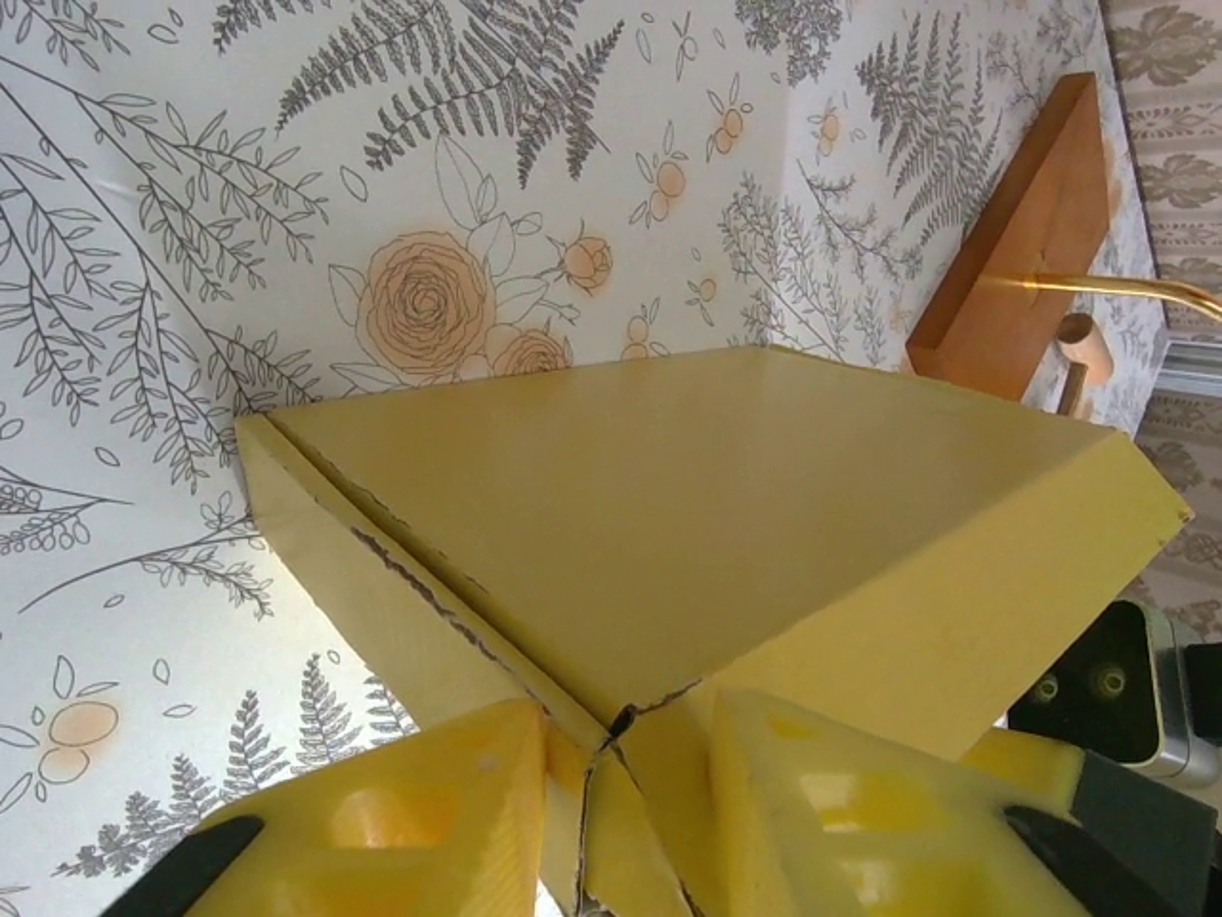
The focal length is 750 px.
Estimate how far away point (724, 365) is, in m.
0.255
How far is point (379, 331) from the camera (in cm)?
19.6
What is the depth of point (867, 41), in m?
0.306
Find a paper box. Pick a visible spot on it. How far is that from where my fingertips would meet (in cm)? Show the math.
Where the fingertips would meet: at (631, 732), depth ≈ 9.4 cm
Paper box: at (608, 543), depth ≈ 12.4 cm
Forward = object depth - fingertip depth = 12.4 - 9.4 = 3.0 cm
Right of the fingertips ≈ -0.3 cm
Down from the fingertips ≈ -2.0 cm
Distance = sqrt(forward^2 + right^2 + down^2) = sqrt(3.0^2 + (-0.3)^2 + (-2.0)^2) = 3.6 cm
